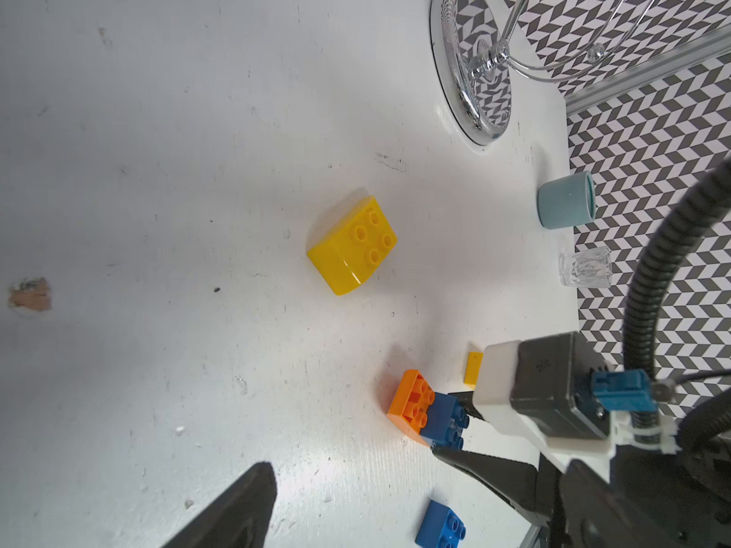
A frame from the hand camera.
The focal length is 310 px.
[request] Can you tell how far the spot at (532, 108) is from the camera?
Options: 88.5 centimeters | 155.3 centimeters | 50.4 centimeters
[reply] 50.4 centimeters
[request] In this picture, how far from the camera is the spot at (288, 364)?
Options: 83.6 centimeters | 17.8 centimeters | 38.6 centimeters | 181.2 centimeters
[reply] 17.8 centimeters
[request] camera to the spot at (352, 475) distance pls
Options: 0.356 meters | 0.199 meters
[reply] 0.199 meters
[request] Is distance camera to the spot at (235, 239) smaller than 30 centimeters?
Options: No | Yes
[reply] Yes
